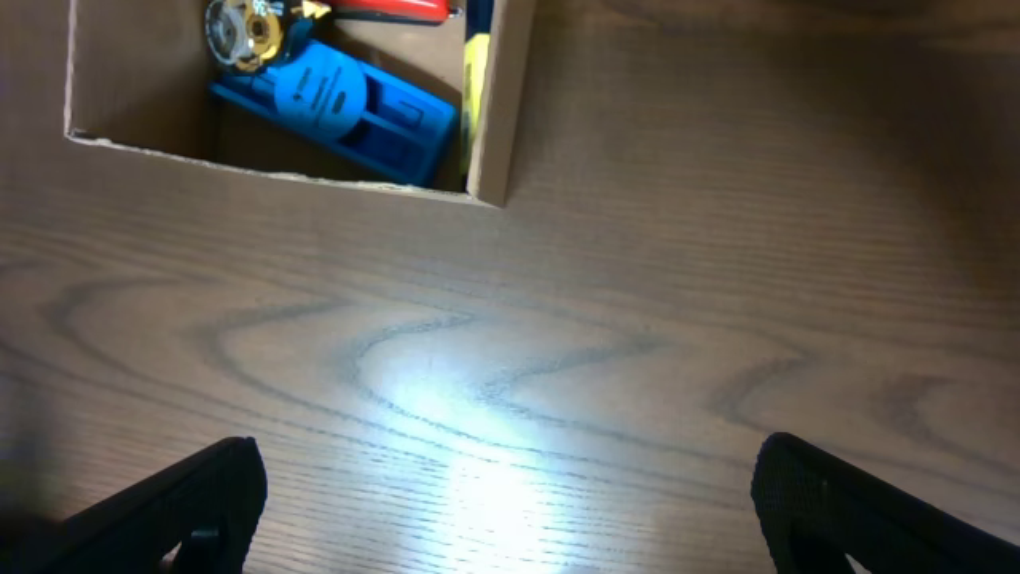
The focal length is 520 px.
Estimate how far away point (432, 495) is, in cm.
33.5
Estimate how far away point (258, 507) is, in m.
0.095
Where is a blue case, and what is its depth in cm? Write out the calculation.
Location: (324, 94)
Edges: (268, 67), (444, 154)
Size in the image = √((444 − 268)² + (154 − 67)²) = 196 px
True size ≈ 10.8 cm
Distance = focal length × true size ÷ size in the image = 520 × 10.8 ÷ 196 = 28.7 cm
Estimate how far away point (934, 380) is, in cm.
29.5
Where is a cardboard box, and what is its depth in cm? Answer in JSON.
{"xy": [144, 109], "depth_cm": 26.4}
